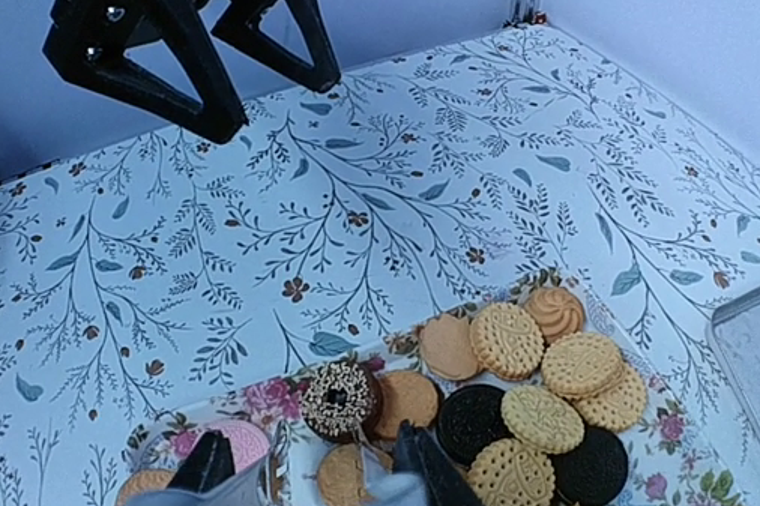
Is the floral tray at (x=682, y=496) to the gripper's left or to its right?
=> Should be right.
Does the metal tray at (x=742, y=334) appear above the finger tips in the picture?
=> Yes.
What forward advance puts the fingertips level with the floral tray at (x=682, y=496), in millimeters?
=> Close to 40 mm.
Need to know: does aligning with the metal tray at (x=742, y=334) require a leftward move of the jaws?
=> no
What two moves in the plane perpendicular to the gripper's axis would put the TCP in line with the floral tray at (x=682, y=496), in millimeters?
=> Shift 205 mm to the right and 148 mm down.
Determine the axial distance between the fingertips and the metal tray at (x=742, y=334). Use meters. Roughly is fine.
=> Close to 0.13 m.
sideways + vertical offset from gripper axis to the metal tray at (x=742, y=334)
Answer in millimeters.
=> The alignment correction needed for the metal tray at (x=742, y=334) in the gripper frame is 301 mm to the right and 112 mm down.
